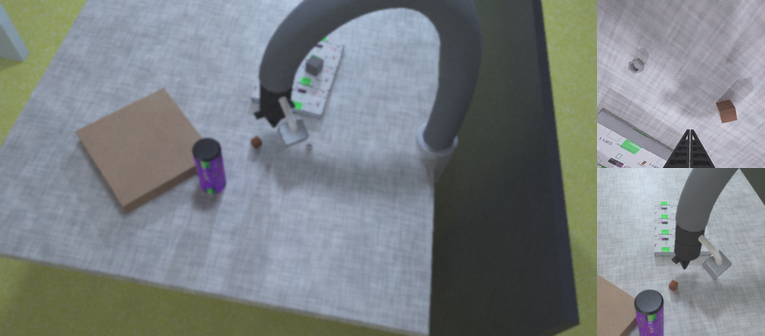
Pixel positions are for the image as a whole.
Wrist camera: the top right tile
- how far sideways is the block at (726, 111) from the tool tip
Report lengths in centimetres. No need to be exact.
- For the block at (726, 111): 4cm to the right.
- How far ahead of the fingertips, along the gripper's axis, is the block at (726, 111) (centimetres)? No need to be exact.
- About 2cm along the axis.
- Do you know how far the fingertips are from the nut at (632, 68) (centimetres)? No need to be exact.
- My estimate: 9cm.
